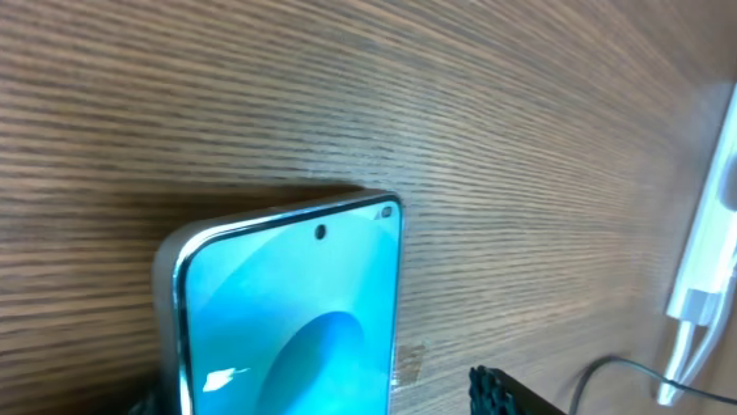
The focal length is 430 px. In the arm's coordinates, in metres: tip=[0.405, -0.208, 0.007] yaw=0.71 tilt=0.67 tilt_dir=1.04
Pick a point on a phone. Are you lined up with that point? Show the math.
Phone: at (275, 276)
Going straight down, the gripper lands at: (311, 368)
Error right in the picture ~ -0.010 m
Error up in the picture ~ 0.027 m
Picture right, in the arm's axes = (cos(yaw), sin(yaw)) = (cos(0.71), sin(0.71)) = (0.758, 0.652)
Picture up, in the arm's axes = (-sin(yaw), cos(yaw)) = (-0.652, 0.758)
Move = error right * picture right + error up * picture up = -0.010 * (0.758, 0.652) + 0.027 * (-0.652, 0.758) = (-0.025, 0.014) m
Target = tip + move = (0.405, -0.208) + (-0.025, 0.014) = (0.380, -0.194) m
Length of the move = sqrt((-0.025)**2 + 0.014**2) = 0.029 m
Lined up (within 0.02 m)? 0.029 >= 0.02, so no
